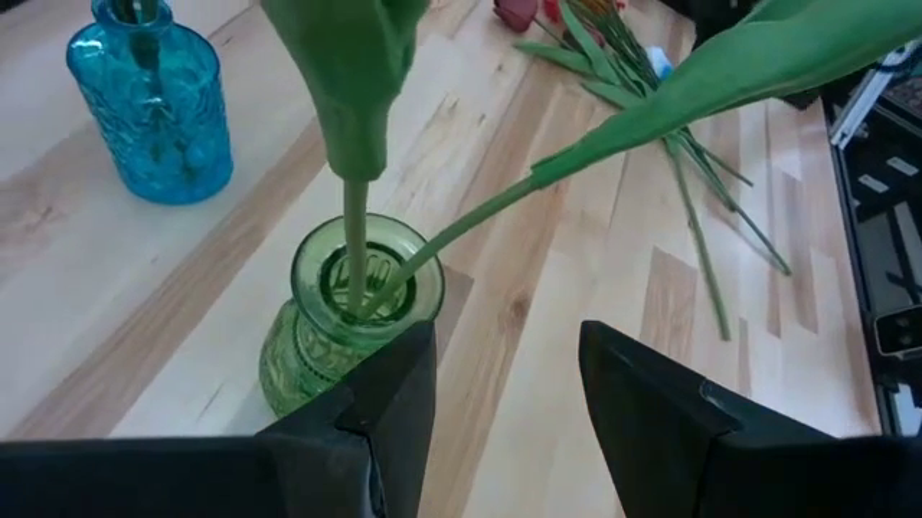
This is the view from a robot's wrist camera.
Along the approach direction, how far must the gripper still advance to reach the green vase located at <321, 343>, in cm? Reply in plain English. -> To be level with the green vase located at <321, 343>, the gripper must still advance 3.0 cm.
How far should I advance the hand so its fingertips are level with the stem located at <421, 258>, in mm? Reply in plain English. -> The approach-axis offset between the TCP and the stem located at <421, 258> is 39 mm.
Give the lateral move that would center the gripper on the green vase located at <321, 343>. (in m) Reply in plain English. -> The arm's lateral step to align the jaws with the green vase located at <321, 343> is 0.055 m to the left.
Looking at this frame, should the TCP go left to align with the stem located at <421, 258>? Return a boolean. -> True
